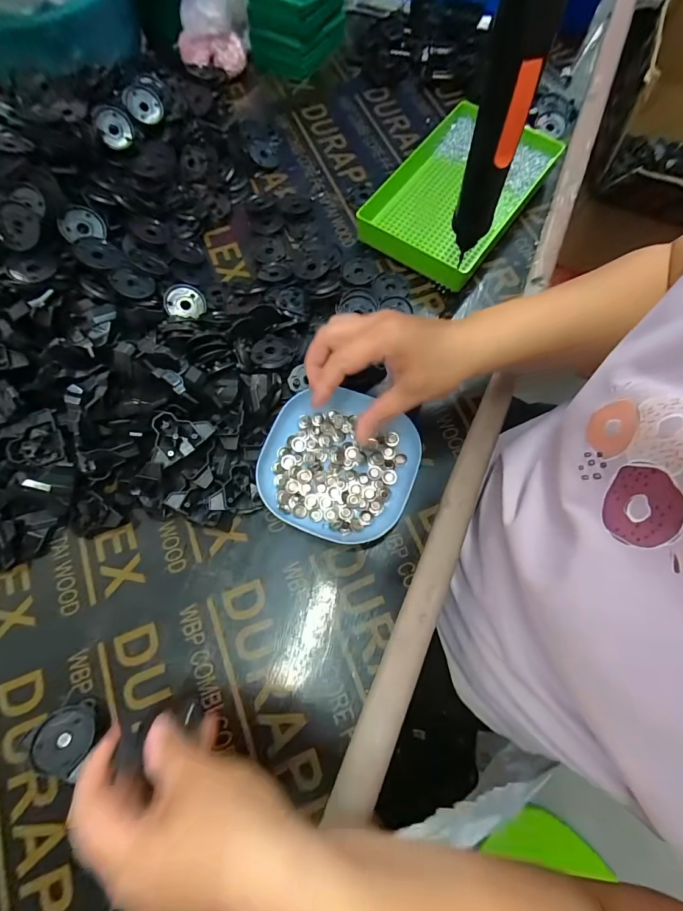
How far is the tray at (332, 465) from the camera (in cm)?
37.3
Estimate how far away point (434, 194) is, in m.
0.455
